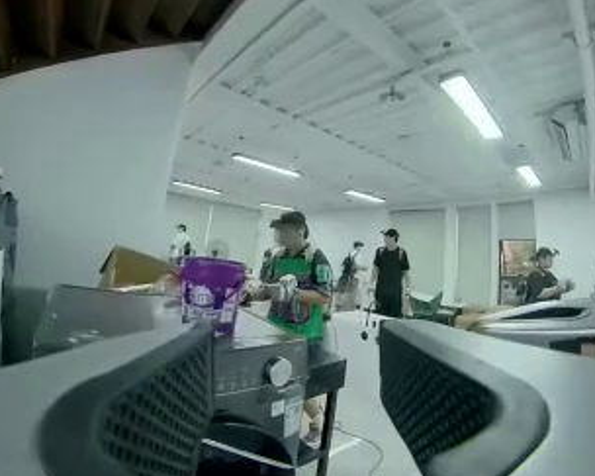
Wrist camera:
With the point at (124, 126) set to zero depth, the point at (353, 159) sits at 2.71m.
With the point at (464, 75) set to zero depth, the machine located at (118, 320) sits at -0.93m.
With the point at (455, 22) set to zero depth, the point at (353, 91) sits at 1.31m.
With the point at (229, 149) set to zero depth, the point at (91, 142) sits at -2.97m.
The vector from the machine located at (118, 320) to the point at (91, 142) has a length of 1.39m.
